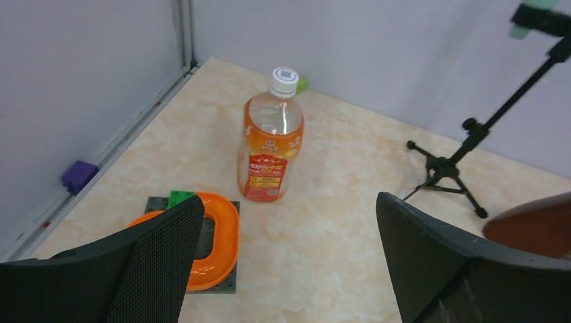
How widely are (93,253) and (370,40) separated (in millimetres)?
569

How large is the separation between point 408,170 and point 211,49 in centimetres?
49.1

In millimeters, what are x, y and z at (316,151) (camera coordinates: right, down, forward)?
(49, -19, 538)

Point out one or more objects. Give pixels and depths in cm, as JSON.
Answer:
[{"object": "orange bottle", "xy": [270, 151], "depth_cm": 34.2}, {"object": "cap", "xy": [283, 82], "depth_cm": 30.9}]

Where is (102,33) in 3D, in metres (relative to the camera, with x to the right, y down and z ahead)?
(-0.271, -0.184, 0.414)

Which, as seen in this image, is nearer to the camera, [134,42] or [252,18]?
[134,42]

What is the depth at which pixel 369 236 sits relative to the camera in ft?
1.464

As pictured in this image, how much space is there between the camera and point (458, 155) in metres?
0.451

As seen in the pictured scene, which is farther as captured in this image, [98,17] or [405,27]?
[405,27]

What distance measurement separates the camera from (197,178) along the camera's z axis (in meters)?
0.450

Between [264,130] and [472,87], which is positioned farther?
[472,87]

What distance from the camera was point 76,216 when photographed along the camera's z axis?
14.89 inches

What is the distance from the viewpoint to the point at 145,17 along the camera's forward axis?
48.9 cm

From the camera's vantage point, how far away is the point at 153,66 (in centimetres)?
56.1

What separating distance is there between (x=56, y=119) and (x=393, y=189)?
0.525 metres

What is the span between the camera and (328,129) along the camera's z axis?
580 mm

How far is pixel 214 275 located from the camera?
0.343 m

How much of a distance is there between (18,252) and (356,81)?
613mm
